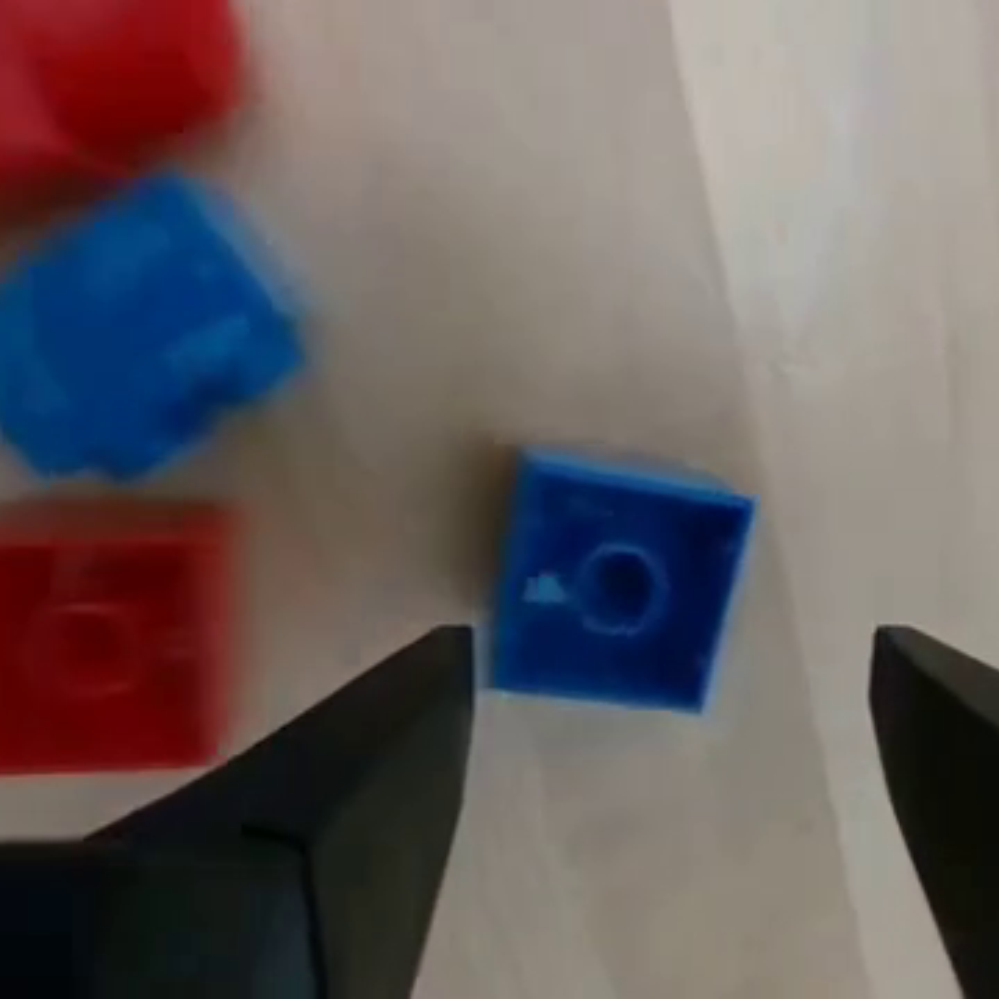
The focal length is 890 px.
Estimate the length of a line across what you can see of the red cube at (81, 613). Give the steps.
Real size ≈ 4.0 cm
Edge pixels: (81, 495), (81, 772)
Size in the image = 772 - 495 = 277 px
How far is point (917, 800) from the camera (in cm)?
9.1
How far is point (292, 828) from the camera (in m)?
0.058
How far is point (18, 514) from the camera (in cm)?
12.8
